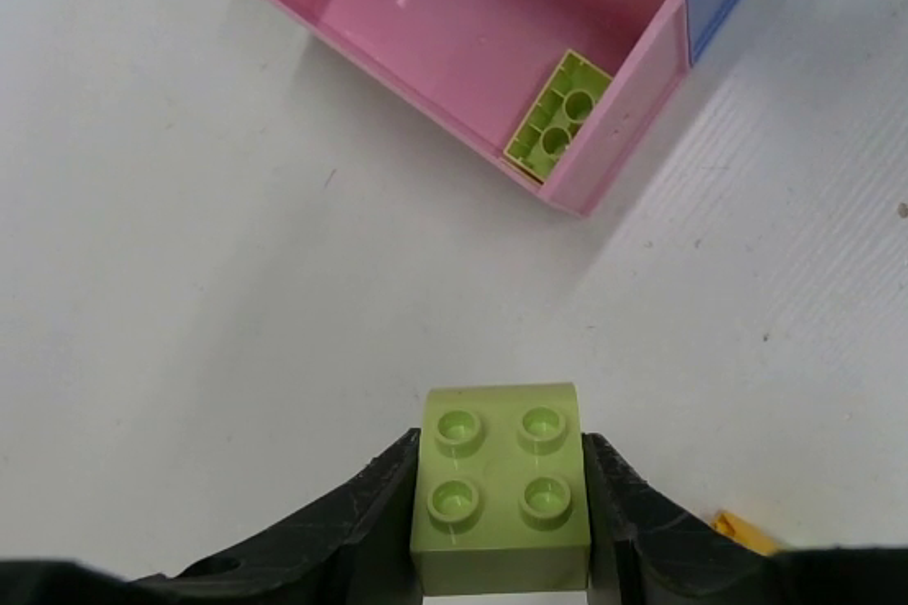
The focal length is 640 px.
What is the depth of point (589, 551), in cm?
11.6
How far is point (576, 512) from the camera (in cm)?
11.6
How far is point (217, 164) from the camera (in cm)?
32.7
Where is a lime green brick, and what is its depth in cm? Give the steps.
Location: (500, 522)
Endpoints: (493, 387), (502, 591)
Size in pixels = sqrt((502 - 493)**2 + (591 - 387)**2) = 204 px
True size ~ 4.0 cm
Depth = focal length * true size / size in pixels = 640 * 4.0 / 204 = 12.5 cm
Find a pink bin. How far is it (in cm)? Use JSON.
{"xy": [467, 45], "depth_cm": 28.0}
